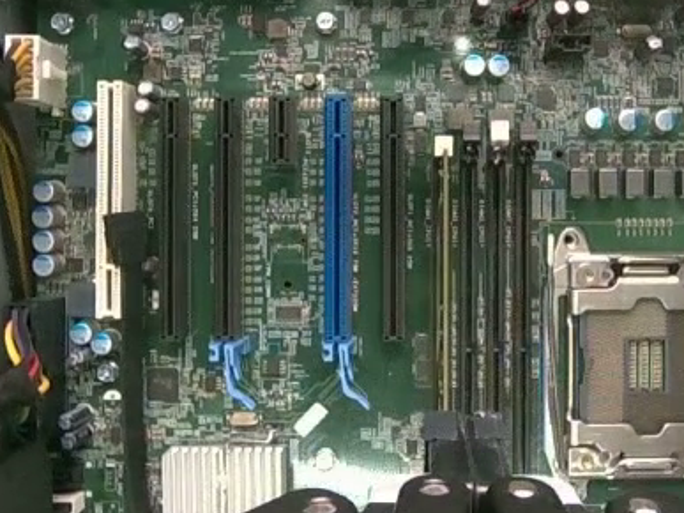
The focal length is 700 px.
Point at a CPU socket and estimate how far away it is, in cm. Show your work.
Location: (646, 347)
Endpoints: (647, 255), (647, 476)
Span in the image = 476 − 255 = 221 px
Actual span ≈ 8.2 cm
Distance = focal length × actual span ÷ span in the image = 700 × 8.2 ÷ 221 = 26.0 cm
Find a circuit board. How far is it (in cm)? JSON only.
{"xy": [426, 278], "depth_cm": 26.2}
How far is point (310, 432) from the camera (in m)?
0.26
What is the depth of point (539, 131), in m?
0.26
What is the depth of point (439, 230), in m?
0.26
